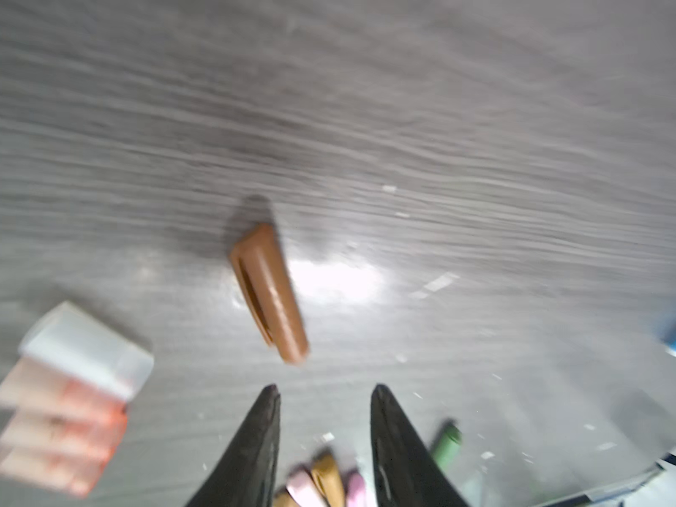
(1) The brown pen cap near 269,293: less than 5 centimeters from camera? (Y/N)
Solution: N
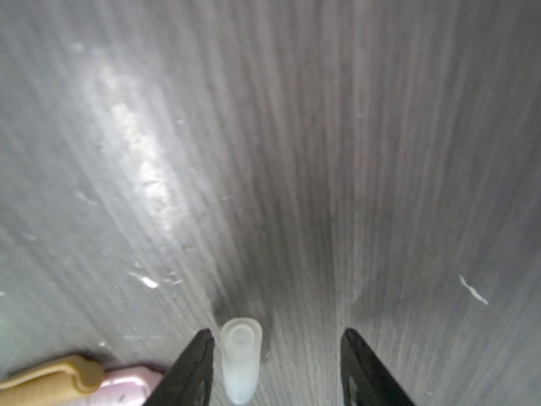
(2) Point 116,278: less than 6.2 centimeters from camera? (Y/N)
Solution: N
